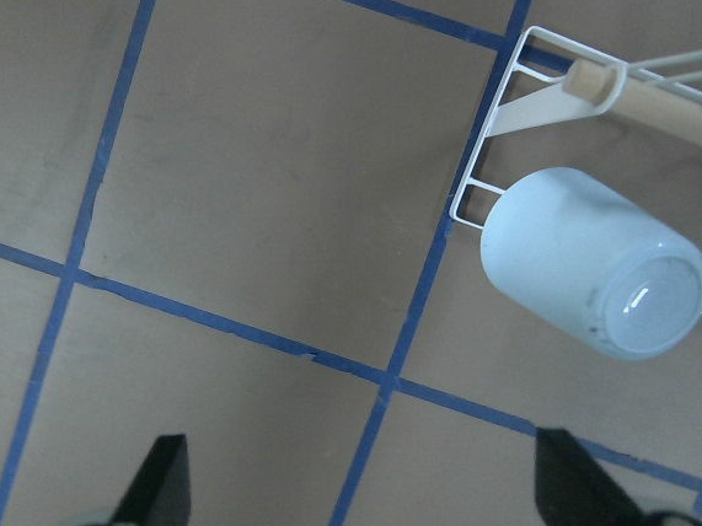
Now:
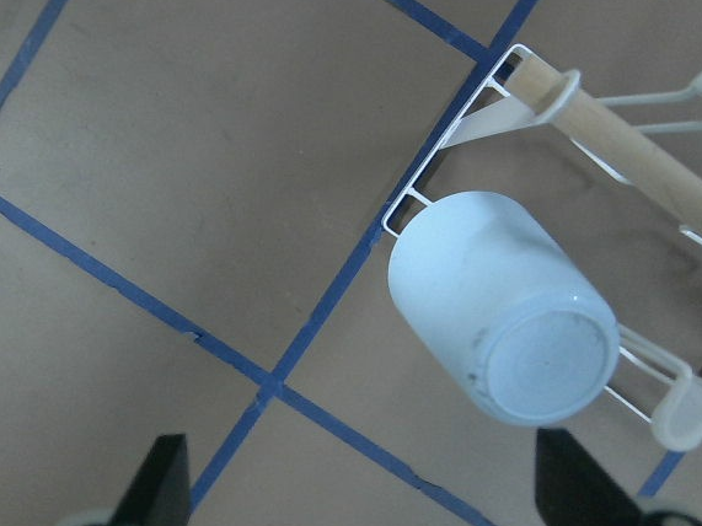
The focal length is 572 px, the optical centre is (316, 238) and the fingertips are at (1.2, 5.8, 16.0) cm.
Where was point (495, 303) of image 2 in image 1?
[597, 265]
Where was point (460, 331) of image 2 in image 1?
[572, 295]
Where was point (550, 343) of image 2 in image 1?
[652, 287]
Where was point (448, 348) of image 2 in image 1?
[565, 312]
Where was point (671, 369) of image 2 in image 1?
out of view
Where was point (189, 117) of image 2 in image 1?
[258, 167]
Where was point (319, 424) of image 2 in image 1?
[439, 405]
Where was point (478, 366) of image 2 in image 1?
[597, 320]
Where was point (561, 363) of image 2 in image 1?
[664, 300]
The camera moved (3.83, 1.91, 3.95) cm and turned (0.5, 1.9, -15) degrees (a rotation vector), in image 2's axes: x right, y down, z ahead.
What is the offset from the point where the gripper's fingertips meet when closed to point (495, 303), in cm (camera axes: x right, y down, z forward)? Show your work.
In image 1: (597, 265)
Lens distortion: small
With the camera's turn undone = (597, 265) rotated by (-0.5, -1.9, 15) degrees = (557, 338)
Shift in x = 557 - 495 = 62 px
Pixels from centre = 557 - 316 = 241 px
Depth = (focal length × move right - pixels from centre × move ahead) / shift = (572 × 3.83 - 241 × 3.95) / 62 = (2190.76 - 951.95) / 62 = 1238.81 / 62 = 20.0 cm
Right of the camera = (x - centre x) × depth / focal length = (495 - 316) × 20.0 / 572 = 6.3 cm
Down from the camera = (y - centre y) × depth / focal length = (303 - 238) × 20.0 / 572 = 2.3 cm
Offset = (right, down, depth) - fingertips = (6.3, 2.3, 20.0) - (1.2, 5.8, 16.0) = (5.1, -3.5, 4.0) cm
Between the fingers? no
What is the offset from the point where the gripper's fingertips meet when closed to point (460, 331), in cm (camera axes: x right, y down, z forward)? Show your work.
In image 1: (572, 295)
Lens distortion: small
With the camera's turn undone = (572, 295) rotated by (-0.5, -1.9, 15) degrees = (526, 360)
Shift in x = 526 - 460 = 66 px
Pixels from centre = 526 - 316 = 210 px
Depth = (focal length × move right - pixels from centre × move ahead) / shift = (572 × 3.83 - 210 × 3.95) / 66 = (2190.76 - 829.5) / 66 = 1361.26 / 66 = 20.6 cm
Right of the camera = (x - centre x) × depth / focal length = (460 - 316) × 20.6 / 572 = 5.2 cm
Down from the camera = (y - centre y) × depth / focal length = (331 - 238) × 20.6 / 572 = 3.3 cm
Offset = (right, down, depth) - fingertips = (5.2, 3.3, 20.6) - (1.2, 5.8, 16.0) = (4.0, -2.5, 4.6) cm
Between the fingers? no
